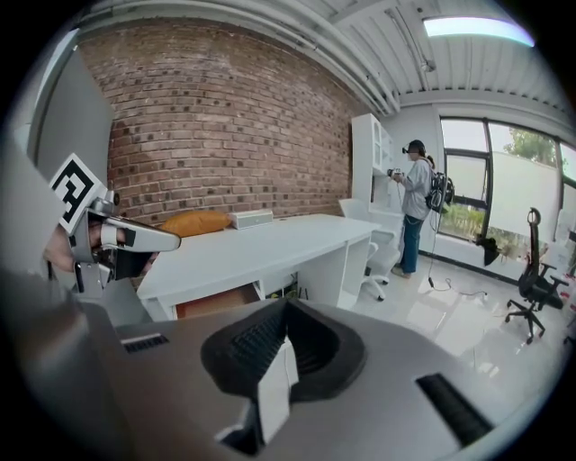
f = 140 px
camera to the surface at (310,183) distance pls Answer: 119.6 centimetres
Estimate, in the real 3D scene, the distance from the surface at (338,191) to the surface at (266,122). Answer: 103.8 centimetres
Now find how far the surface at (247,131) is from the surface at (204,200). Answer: 53.8 centimetres
